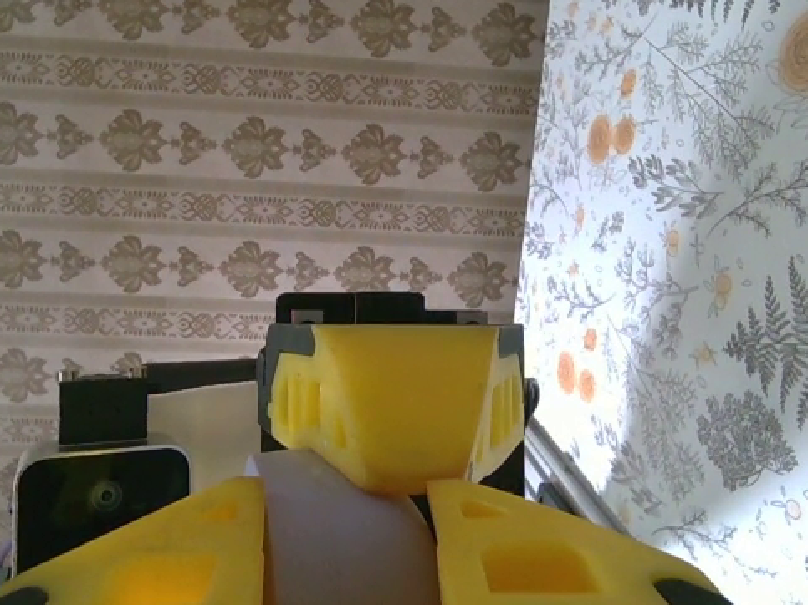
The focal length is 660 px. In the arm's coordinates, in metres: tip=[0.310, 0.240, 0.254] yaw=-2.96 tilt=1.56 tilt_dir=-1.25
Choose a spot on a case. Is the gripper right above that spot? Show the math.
Case: at (345, 564)
Going straight down, the gripper lands at: (349, 508)
Gap right in the image ~ 0.006 m
Gap up in the image ~ -0.012 m
Image right, in the arm's axes = (cos(yaw), sin(yaw)) = (cos(-2.96), sin(-2.96)) = (-0.984, -0.181)
Image up, in the arm's axes = (-sin(yaw), cos(yaw)) = (0.181, -0.984)
Move = gap right * image right + gap up * image up = 0.006 * (-0.984, -0.181) + (-0.012) * (0.181, -0.984) = (-0.008, 0.011) m
New position = tip + move = (0.310, 0.240) + (-0.008, 0.011) = (0.302, 0.251) m
Length of the move = sqrt((-0.008)**2 + 0.011**2) = 0.014 m
Lined up (within 0.02 m)? 0.014 < 0.02, so yes
